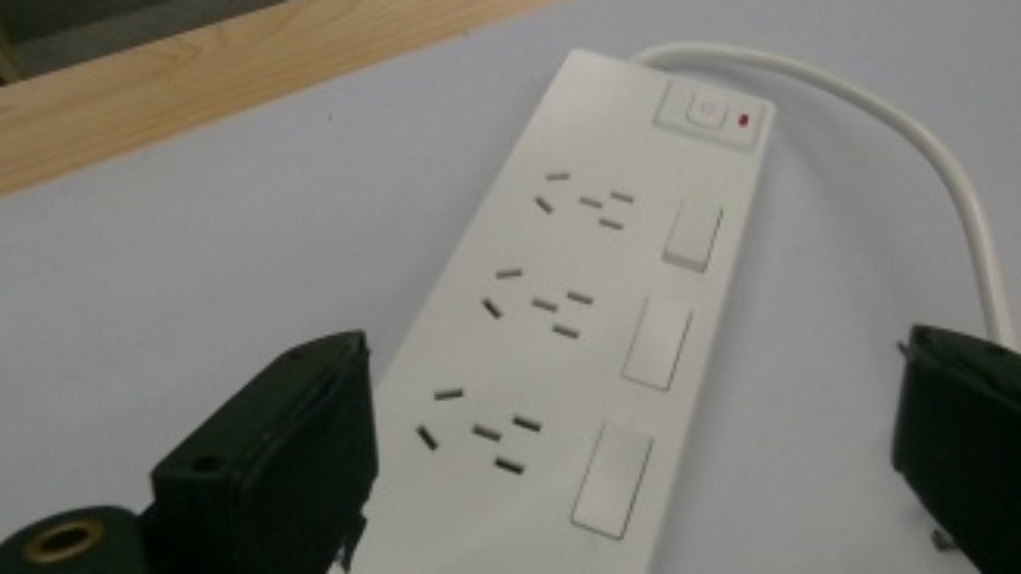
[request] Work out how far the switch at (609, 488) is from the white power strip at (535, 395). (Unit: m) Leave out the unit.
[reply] 0.033
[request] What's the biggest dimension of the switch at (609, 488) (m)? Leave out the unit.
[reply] 0.029
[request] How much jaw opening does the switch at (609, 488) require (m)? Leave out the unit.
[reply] 0.014
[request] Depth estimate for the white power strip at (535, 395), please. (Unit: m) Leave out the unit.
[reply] 0.187
